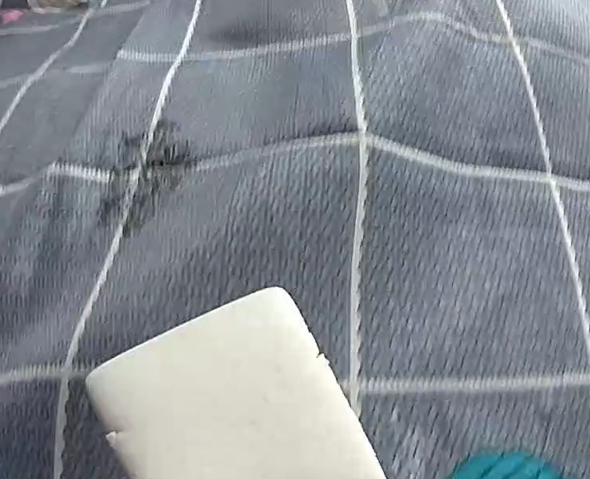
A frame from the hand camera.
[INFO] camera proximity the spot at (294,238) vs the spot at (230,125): spot at (294,238)
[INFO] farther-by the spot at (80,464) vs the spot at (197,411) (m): 0.04
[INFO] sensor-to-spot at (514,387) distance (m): 0.17
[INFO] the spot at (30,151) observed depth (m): 0.23
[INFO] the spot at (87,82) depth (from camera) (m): 0.26
